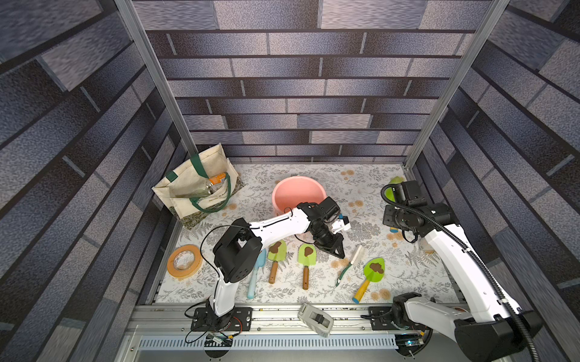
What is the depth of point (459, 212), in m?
0.89
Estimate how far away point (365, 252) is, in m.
0.91
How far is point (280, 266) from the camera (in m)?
0.88
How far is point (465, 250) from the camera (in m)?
0.45
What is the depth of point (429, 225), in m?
0.49
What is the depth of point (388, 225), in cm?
68.2
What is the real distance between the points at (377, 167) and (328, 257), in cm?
60.8
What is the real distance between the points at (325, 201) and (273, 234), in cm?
24.7
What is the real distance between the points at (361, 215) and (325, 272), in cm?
32.1
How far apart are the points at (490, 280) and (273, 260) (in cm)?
66.4
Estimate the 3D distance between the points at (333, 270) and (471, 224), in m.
0.55
